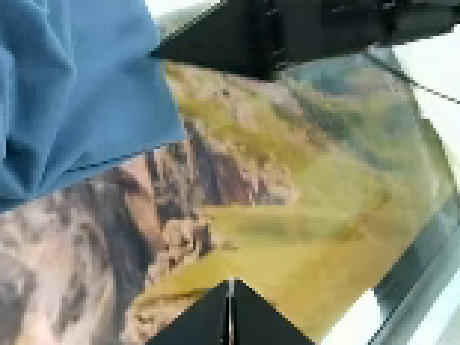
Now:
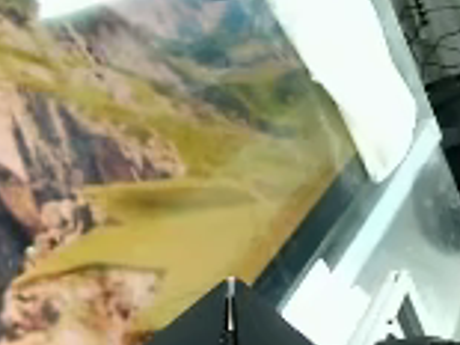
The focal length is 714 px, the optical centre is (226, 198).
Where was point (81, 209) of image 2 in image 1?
[200, 230]
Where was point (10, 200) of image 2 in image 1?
[136, 214]
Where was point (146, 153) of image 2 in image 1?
[263, 176]
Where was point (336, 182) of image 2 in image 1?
[434, 223]
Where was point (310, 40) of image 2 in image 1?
[421, 75]
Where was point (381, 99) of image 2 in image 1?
out of view
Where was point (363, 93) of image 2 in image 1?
out of view
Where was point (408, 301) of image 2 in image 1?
out of view
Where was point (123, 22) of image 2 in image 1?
hidden
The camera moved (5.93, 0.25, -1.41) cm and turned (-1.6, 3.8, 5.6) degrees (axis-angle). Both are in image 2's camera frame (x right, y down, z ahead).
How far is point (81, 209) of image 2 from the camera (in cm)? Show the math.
Same point in image 1: (200, 230)
Lens distortion: small
With the camera's turn undone = (200, 230) rotated by (1.6, -3.8, -5.6) degrees = (155, 215)
Shift in x = 155 − 81 = 74 px
Pixels from centre = 155 − 226 = -71 px
Depth = (focal length × move right − pixels from centre × move ahead) / shift = (714 × 5.93 − (-71) × (-1.41)) / 74 = (4234.02 − 100.11) / 74 = 4133.91 / 74 = 55.9 cm
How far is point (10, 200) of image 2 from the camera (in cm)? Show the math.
Same point in image 1: (136, 214)
Lens distortion: small
With the camera's turn undone = (136, 214) rotated by (1.6, -3.8, -5.6) degrees = (89, 205)
Shift in x = 89 − 10 = 79 px
Pixels from centre = 89 − 226 = -137 px
Depth = (focal length × move right − pixels from centre × move ahead) / shift = (714 × 5.93 − (-137) × (-1.41)) / 79 = (4234.02 − 193.17) / 79 = 4040.85 / 79 = 51.1 cm
